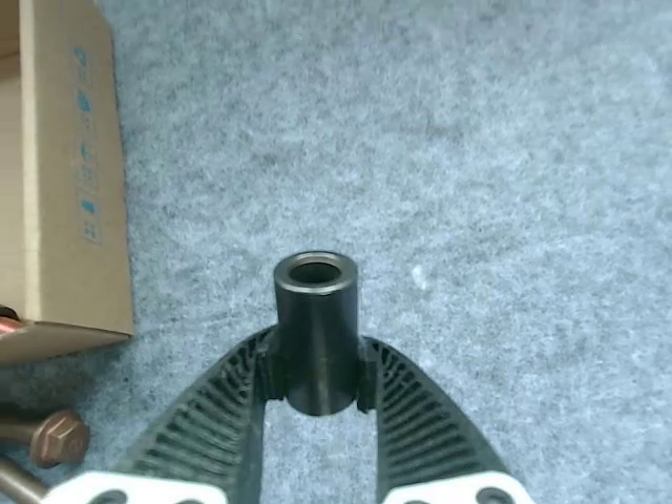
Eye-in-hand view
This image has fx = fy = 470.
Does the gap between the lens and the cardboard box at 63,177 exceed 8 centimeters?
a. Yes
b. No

a

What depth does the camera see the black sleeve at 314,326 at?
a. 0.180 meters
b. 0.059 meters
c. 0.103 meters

c

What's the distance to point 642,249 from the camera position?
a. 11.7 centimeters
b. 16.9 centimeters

b

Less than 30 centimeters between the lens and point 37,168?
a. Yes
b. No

a

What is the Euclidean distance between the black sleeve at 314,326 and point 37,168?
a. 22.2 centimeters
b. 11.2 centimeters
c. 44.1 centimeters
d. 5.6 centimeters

b

